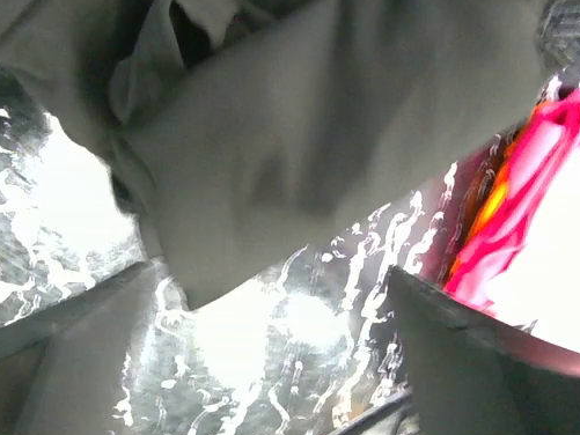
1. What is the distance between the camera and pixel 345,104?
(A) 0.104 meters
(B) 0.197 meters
(B) 0.197 meters
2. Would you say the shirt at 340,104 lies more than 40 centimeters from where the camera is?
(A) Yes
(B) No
(B) No
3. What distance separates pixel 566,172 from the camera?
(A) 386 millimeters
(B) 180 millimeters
(A) 386 millimeters
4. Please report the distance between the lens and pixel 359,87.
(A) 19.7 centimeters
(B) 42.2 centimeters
(A) 19.7 centimeters
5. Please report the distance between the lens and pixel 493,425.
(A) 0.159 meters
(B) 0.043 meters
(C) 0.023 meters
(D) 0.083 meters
(D) 0.083 meters
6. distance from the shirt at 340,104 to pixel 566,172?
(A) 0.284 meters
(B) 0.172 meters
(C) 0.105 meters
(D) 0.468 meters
(A) 0.284 meters
